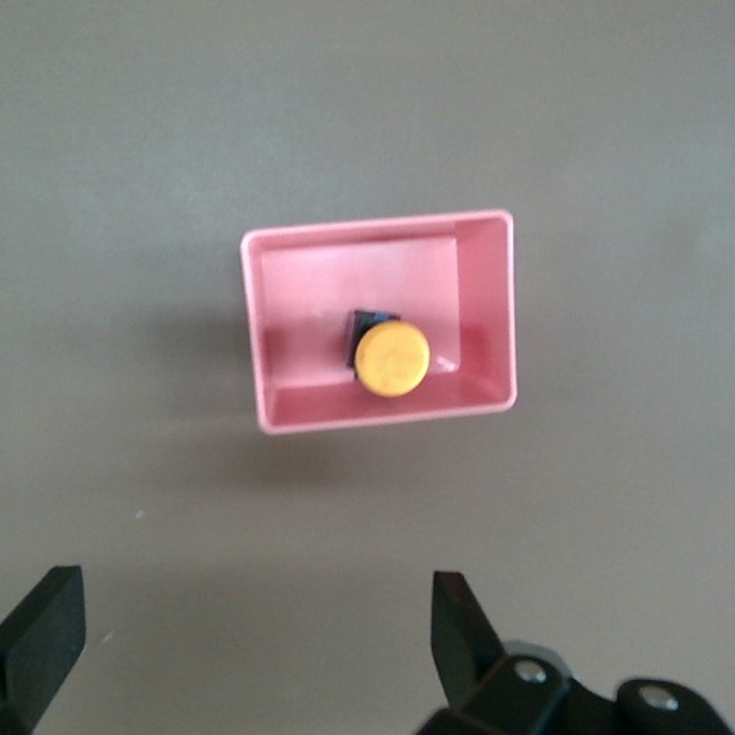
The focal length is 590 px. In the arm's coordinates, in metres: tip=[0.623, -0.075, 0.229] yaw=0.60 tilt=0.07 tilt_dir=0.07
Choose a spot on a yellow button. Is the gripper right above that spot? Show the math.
Yellow button: at (392, 356)
Spot straight below the gripper: (262, 434)
Error right in the image ≈ 0.070 m
Error up in the image ≈ 0.043 m
Image right, in the arm's axes = (cos(yaw), sin(yaw)) = (cos(0.60), sin(0.60)) = (0.825, 0.565)
Image up, in the arm's axes = (-sin(yaw), cos(yaw)) = (-0.565, 0.825)
Move = error right * image right + error up * image up = 0.070 * (0.825, 0.565) + 0.043 * (-0.565, 0.825) = (0.033, 0.075) m
New position = tip + move = (0.623, -0.075) + (0.033, 0.075) = (0.656, 0.000) m
Length of the move = sqrt(0.033^2 + 0.075^2) = 0.082 m
Lined up (within 0.02 m)? 0.082 >= 0.02, so no
